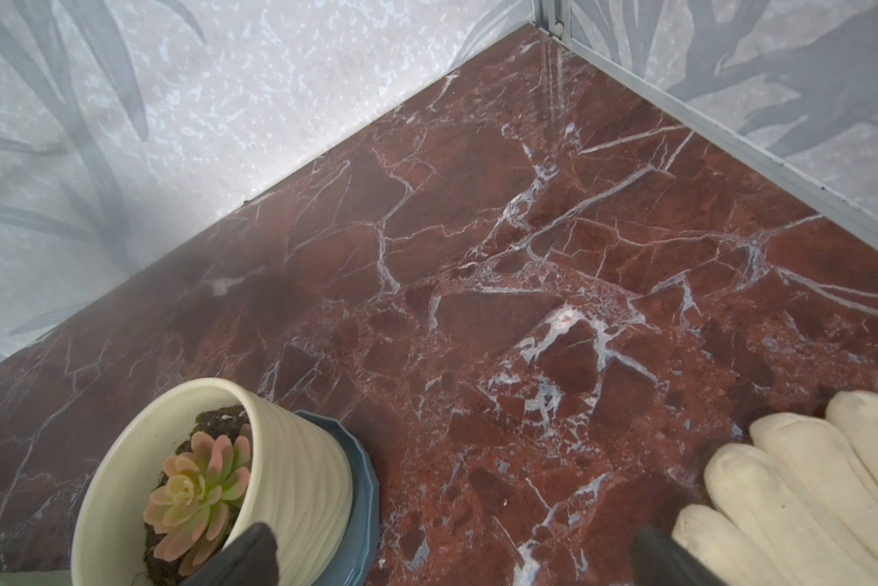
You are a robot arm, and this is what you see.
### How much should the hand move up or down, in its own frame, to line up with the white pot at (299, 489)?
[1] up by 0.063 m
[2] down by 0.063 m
2

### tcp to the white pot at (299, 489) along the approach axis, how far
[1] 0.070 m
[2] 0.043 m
1

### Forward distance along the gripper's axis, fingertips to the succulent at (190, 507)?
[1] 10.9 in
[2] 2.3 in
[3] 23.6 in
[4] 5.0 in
2

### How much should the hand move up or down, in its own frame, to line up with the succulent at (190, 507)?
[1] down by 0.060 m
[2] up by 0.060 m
1

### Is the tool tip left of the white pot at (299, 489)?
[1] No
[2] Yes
1

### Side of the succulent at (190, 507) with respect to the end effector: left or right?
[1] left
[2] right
1

